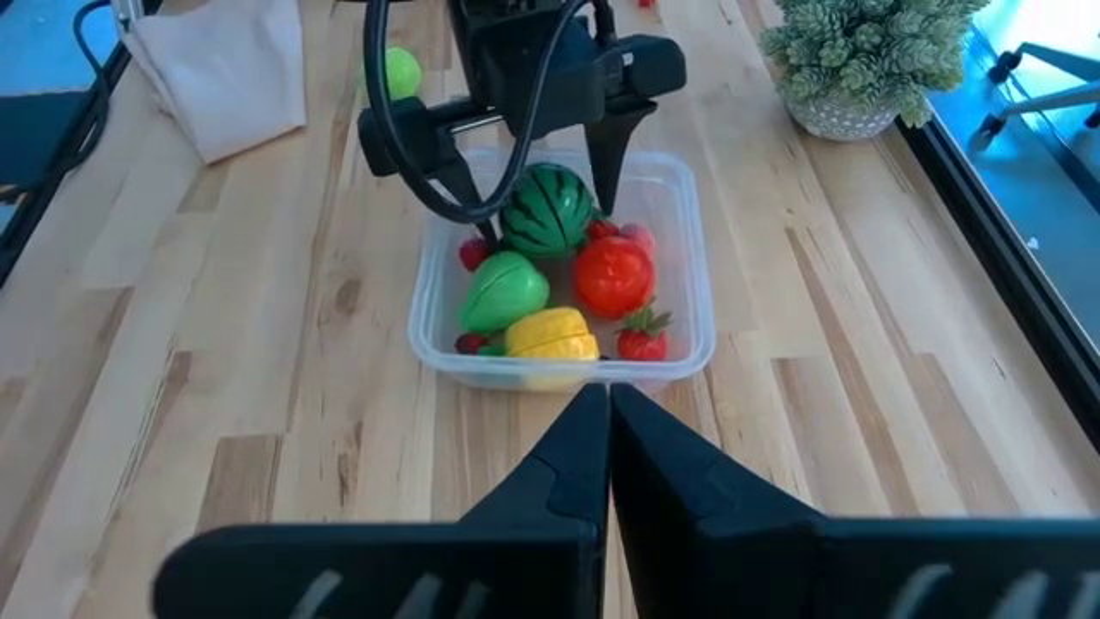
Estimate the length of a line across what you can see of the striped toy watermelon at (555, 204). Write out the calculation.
Real span ~ 6.1 cm
Opposite edges: (528, 257), (573, 172)
Span in the image = sqrt((573 - 528)**2 + (257 - 172)**2) = 96 px
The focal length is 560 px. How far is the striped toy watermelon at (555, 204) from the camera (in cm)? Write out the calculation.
Distance = focal length * real span / span in the image = 560 * 6.1 / 96 = 35.6 cm
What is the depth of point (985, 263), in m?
0.41
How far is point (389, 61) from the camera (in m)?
0.49
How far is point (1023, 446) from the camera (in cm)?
34.0
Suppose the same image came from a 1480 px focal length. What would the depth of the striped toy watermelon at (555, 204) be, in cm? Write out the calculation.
Distance = focal length * real span / span in the image = 1480 * 6.1 / 96 = 94.0 cm
